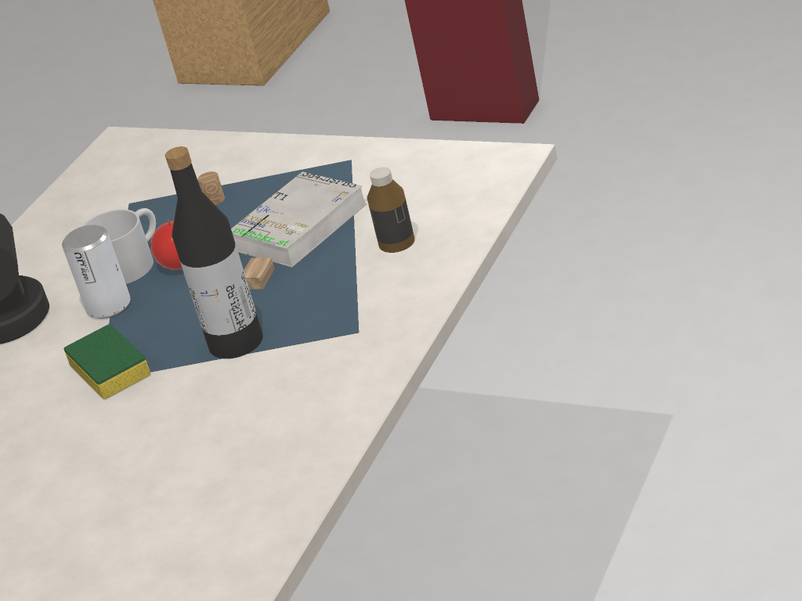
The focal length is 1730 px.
> Estimate the distance between the camera and the sponge at x=106, y=361. Use a full sentence.
The depth of the sponge at x=106, y=361 is 7.6 ft.
> Tell me how much more distant the surface at x=709, y=482 is than the bottle at x=211, y=265. Use a full sentence.
The additional distance from the camera to the surface at x=709, y=482, beyond the bottle at x=211, y=265, is 3.2 ft.
> i need the depth for the surface at x=264, y=242
Use a full sentence.
The surface at x=264, y=242 lies at roughly 8.1 ft from the camera.
> Guess how far the book at x=298, y=218 is from the lens. Use a full sentence.
The depth of the book at x=298, y=218 is 8.3 ft.
> How far back from the lens is the cylinder at x=211, y=187? Use a full sentence.
Relative to the camera, the cylinder at x=211, y=187 sits at a depth of 8.7 ft.
